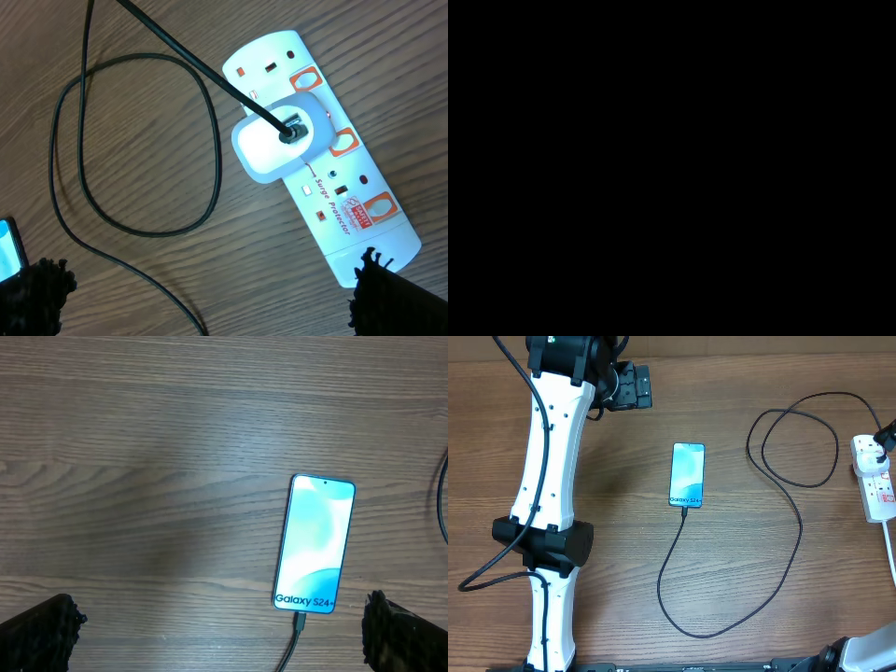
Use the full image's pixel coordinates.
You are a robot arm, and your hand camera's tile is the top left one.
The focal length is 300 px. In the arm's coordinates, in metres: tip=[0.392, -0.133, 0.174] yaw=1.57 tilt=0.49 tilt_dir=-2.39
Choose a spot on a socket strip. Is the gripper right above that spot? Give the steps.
Socket strip: pixel (327, 191)
Going straight down, the gripper lands at: (286, 192)
Offset right in the picture ≈ 0.034 m
Offset up in the picture ≈ 0.007 m
Picture right, in the arm's axes = (cos(yaw), sin(yaw)) = (cos(1.57), sin(1.57)) = (0.001, 1.000)
Picture up, in the arm's axes = (-sin(yaw), cos(yaw)) = (-1.000, 0.001)
Move = offset right × picture right + offset up × picture up = 0.034 × (0.001, 1.000) + 0.007 × (-1.000, 0.001) = (-0.007, 0.034) m
Target = tip + move = (0.392, -0.133) + (-0.007, 0.034) = (0.385, -0.099) m
Distance to move = √((-0.007)² + 0.034²) = 0.035 m
Lined up (within 0.02 m)? 0.035 ≥ 0.02, so no
